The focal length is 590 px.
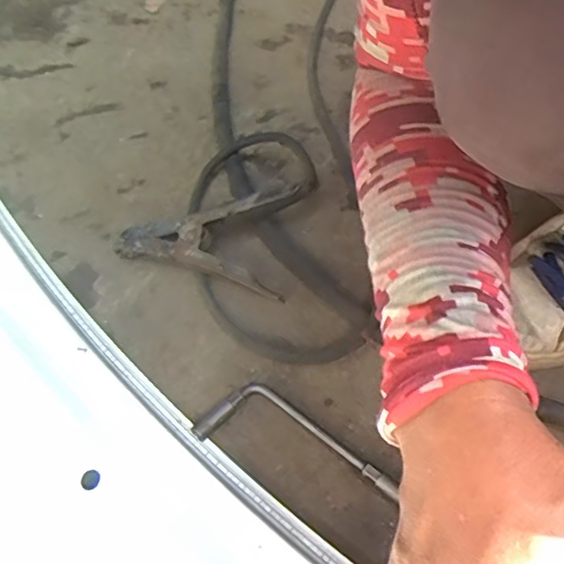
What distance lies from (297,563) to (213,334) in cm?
20.1

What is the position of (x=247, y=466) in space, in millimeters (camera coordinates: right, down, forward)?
(-27, 142, 454)

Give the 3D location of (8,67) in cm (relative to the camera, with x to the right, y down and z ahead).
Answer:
(-33.0, -25.9, 71.2)

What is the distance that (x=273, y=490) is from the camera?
1.457ft

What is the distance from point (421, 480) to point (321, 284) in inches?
12.67

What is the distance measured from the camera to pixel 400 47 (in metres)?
0.287

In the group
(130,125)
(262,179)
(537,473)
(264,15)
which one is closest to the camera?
(537,473)

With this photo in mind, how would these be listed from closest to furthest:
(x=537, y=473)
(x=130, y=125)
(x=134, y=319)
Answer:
1. (x=537, y=473)
2. (x=134, y=319)
3. (x=130, y=125)

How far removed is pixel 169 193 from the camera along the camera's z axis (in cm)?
60.1

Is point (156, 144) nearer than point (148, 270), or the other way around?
point (148, 270)

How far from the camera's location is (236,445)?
462mm

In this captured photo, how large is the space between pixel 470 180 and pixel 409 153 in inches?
1.27

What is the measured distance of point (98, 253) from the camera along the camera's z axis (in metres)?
0.577

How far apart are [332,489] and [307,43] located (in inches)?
20.20

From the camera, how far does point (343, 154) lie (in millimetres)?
611

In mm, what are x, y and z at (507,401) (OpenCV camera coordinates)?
(83, 44, 217)

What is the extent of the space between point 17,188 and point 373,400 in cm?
44.1

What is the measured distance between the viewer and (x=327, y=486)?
1.462 ft

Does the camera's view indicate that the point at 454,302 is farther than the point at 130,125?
No

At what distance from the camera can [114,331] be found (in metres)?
0.535

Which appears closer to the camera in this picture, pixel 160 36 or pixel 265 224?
pixel 265 224

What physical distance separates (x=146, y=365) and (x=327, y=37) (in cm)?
43.8

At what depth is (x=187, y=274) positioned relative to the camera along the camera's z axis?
1.761 ft
